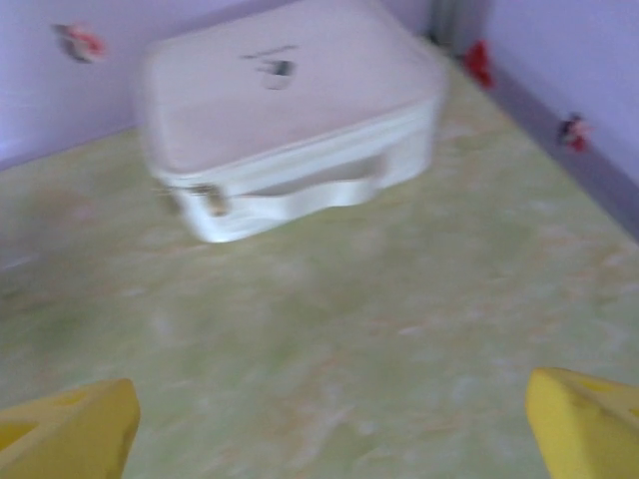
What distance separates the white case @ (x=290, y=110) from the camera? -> About 322 millimeters
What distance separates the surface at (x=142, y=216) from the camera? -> About 396 millimeters
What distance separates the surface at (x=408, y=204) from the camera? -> About 369 millimeters
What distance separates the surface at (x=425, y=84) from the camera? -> About 319 millimeters
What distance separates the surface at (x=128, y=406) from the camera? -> About 91 millimeters
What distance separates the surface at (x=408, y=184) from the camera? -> About 383 millimeters
